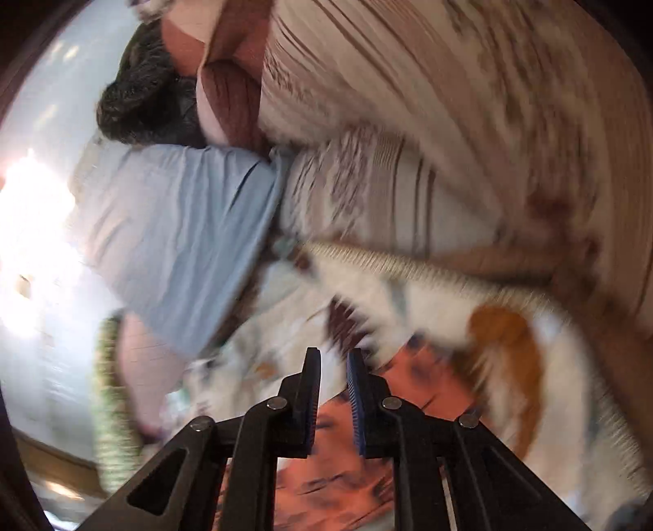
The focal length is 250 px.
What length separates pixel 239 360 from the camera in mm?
428

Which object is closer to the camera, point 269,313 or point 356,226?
point 356,226

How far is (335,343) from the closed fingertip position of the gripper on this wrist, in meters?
0.15

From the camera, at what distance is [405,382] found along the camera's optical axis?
0.627ft

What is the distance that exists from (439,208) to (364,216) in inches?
3.17

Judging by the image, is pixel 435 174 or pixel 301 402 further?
pixel 435 174

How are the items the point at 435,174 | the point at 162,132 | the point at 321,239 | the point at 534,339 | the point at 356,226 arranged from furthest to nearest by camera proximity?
the point at 162,132 → the point at 321,239 → the point at 356,226 → the point at 435,174 → the point at 534,339

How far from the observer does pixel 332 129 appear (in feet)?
0.97

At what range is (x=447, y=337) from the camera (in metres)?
0.17

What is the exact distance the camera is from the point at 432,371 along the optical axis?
0.18 m

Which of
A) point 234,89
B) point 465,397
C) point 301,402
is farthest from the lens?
point 234,89

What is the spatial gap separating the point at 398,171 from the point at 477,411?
0.23m

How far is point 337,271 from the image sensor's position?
28.5cm

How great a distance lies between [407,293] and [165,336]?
0.41 meters

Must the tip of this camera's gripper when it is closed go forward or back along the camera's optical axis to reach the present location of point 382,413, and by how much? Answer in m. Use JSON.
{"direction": "back", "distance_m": 0.054}

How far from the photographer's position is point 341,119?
0.27 meters

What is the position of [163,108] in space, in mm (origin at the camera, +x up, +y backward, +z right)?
(435, -389, -407)

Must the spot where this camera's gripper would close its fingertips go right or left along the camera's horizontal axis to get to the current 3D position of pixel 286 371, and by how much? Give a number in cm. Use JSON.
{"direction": "left", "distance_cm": 6.4}

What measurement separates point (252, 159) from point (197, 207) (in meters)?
0.13

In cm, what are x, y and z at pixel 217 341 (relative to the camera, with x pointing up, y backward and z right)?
(-9.9, -41.6, -20.6)

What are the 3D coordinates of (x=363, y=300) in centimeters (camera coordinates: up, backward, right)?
(-1.3, -24.7, 3.2)

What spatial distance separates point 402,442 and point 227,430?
0.06 m

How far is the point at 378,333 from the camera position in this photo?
0.786 feet

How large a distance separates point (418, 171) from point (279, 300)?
278mm

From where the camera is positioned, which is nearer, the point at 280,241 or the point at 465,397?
the point at 465,397

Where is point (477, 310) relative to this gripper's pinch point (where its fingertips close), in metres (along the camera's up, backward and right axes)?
(0.021, -0.022, 0.100)

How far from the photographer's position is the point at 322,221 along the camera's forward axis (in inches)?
11.92
